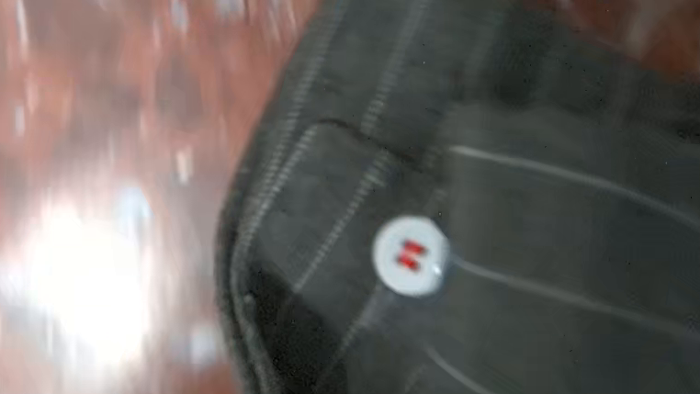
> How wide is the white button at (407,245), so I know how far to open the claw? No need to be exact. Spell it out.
Eleven millimetres.
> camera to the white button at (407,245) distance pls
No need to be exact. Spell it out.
Ninety-seven millimetres.
